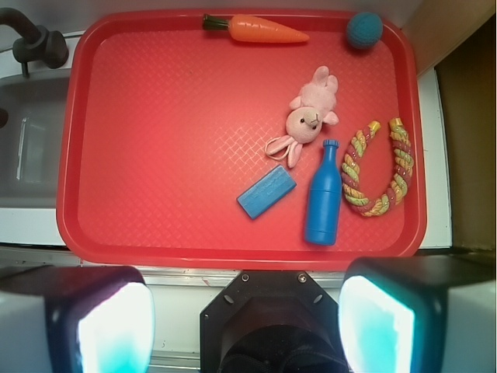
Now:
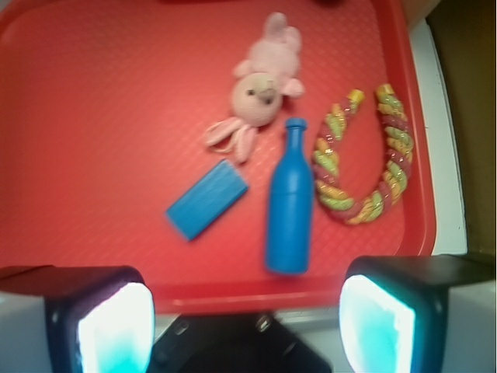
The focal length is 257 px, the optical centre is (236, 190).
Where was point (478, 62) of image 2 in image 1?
[468, 105]
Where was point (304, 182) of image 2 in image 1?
[335, 184]
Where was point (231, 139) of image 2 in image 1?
[284, 151]
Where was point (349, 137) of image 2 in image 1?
[368, 155]
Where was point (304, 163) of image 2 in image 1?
[336, 171]
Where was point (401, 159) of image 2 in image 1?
[404, 173]
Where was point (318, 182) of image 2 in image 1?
[344, 185]
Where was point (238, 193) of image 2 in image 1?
[288, 188]
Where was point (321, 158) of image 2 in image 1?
[348, 168]
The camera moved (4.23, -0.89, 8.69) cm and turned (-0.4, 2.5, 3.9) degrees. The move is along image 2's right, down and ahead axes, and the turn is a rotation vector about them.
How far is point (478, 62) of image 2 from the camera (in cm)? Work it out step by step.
Match in image 1: (468, 105)
Lens distortion: too large to triangulate
Depth by eye ≈ 18.0 cm
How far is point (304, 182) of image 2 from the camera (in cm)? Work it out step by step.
Match in image 1: (335, 184)
Lens distortion: small
With the camera's turn undone = (335, 184) rotated by (0.4, -2.5, -3.9) degrees = (322, 176)
Parallax in x = 322 − 304 = 18 px
Pixels from centre = 322 − 236 = 86 px
Depth = (focal length × move right − pixels from centre × move ahead) ÷ parallax = (257 × 4.23 − 86 × 8.69) ÷ 18 = (1087.11 − 747.34) ÷ 18 = 339.77 ÷ 18 = 18.9 cm
